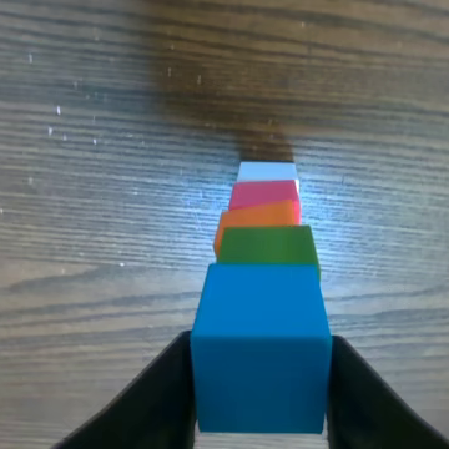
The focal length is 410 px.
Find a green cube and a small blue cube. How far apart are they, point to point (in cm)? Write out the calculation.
Green cube: at (277, 243), depth ≈ 10.3 cm
Small blue cube: at (260, 337), depth ≈ 7.4 cm
Offset across the image ≈ 1.7 cm
Depth offset = 10.3 - 7.4 = 2.9 cm
Straight-line distance = sqrt(offset across the image^2 + depth offset^2) = sqrt(1.7^2 + 2.9^2) = 3.4 cm
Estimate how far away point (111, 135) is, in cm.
18.6
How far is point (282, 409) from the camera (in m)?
0.078
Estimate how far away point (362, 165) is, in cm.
19.2
